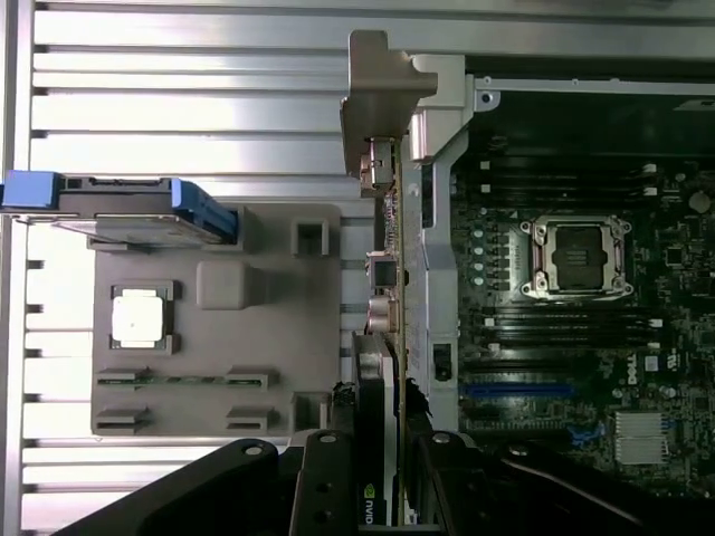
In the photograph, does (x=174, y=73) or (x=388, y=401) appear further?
(x=174, y=73)

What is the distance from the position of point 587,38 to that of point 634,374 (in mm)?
317

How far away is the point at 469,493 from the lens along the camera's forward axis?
82 mm

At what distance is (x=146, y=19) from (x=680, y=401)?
0.604 meters

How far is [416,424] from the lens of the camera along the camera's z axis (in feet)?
0.416

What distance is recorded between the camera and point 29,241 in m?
0.397

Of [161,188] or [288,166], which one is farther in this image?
[288,166]

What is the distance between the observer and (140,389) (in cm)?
38.4

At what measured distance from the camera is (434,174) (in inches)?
10.04

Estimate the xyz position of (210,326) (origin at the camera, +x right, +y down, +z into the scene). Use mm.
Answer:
(-130, 48, 391)

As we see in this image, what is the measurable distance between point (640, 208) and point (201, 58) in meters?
0.427

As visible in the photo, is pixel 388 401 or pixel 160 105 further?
pixel 160 105

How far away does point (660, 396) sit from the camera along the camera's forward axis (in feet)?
1.275

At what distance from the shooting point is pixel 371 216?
405mm

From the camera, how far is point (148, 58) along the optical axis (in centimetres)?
40.8

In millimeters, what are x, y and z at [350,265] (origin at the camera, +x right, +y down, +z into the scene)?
(-6, -7, 403)

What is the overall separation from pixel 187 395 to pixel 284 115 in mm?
269

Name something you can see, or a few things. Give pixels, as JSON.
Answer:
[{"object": "gpu", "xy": [391, 235]}]
